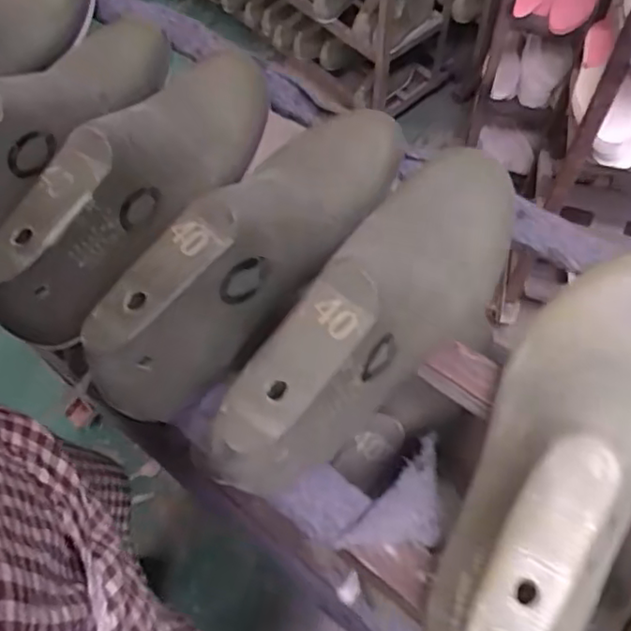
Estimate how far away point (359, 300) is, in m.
0.322
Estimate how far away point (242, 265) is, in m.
0.342
